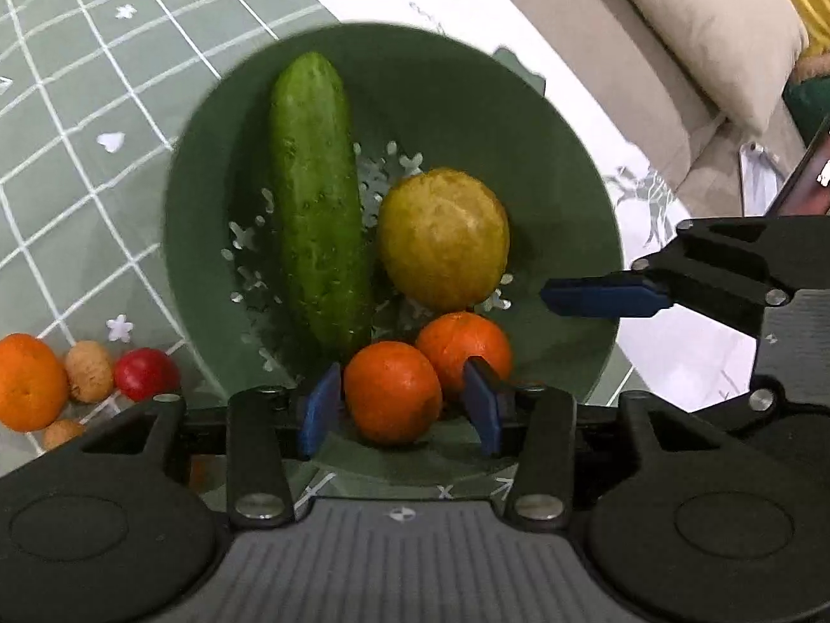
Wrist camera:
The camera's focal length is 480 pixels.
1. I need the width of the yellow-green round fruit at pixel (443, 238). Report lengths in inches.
2.4
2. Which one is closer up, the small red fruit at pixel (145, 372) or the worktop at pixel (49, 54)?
small red fruit
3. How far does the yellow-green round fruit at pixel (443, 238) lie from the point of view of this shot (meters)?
0.203
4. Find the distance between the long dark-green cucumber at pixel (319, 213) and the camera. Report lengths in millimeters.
185
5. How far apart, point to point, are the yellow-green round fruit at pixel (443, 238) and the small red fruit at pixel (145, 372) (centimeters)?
14.1
